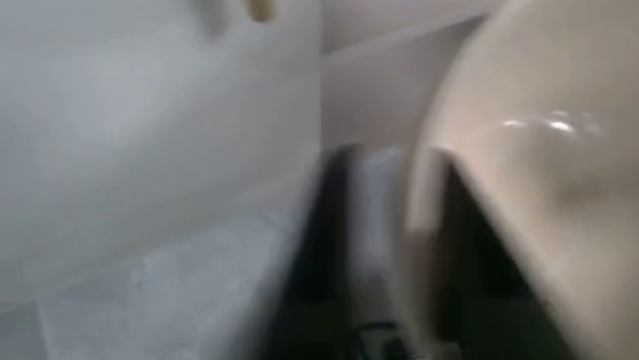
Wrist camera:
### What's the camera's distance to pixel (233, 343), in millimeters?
657 millimeters from the camera.

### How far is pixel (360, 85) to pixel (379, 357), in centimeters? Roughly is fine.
Looks like 35 centimeters.

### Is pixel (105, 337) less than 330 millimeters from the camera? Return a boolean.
False

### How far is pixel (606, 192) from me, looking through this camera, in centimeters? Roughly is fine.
That's 15 centimeters.

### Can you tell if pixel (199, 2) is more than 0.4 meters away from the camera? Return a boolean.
False

